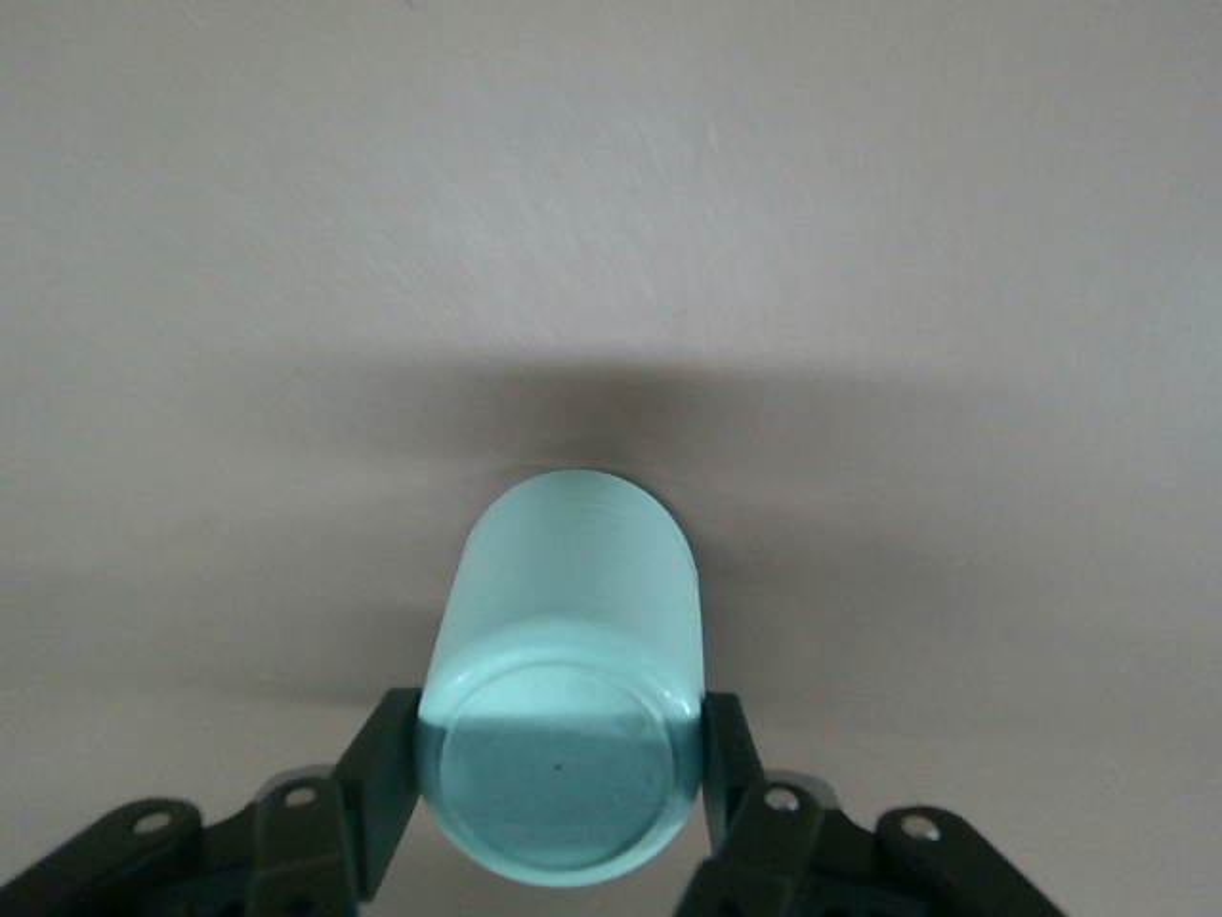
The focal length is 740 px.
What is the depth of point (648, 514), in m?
0.207
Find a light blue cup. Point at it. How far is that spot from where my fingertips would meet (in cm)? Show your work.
Where the fingertips would meet: at (567, 730), depth ~ 16.4 cm
Light blue cup: at (558, 734), depth ~ 13.9 cm
Ahead = object depth - fingertip depth = 13.9 - 16.4 = -2.5 cm
Right of the fingertips ~ 0.0 cm
Down from the fingertips ~ -0.8 cm
Total distance = sqrt(ahead**2 + right**2 + down**2) = sqrt((-2.5)**2 + 0.0**2 + (-0.8)**2) = 2.6 cm
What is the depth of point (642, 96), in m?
0.203
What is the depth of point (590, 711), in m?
0.138
